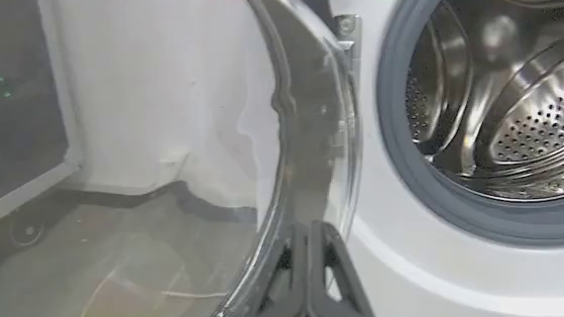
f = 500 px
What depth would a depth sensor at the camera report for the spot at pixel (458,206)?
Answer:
It's about 51.6 cm away.
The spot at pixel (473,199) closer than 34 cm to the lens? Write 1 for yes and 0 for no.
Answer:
0
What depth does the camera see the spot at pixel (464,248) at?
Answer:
About 52.6 cm from the camera.
